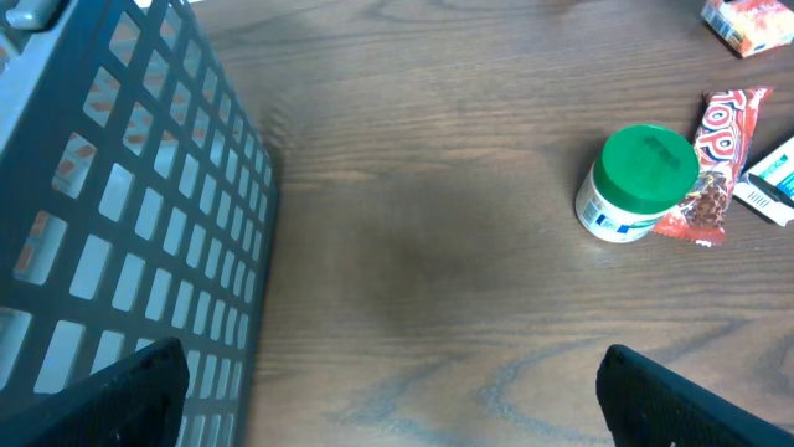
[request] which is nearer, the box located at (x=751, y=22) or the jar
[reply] the jar
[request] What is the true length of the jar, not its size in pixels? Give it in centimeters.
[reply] about 9.8 cm
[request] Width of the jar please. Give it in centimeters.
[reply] about 6.2 cm
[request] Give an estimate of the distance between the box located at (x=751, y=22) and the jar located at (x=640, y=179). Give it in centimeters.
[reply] about 26.4 cm
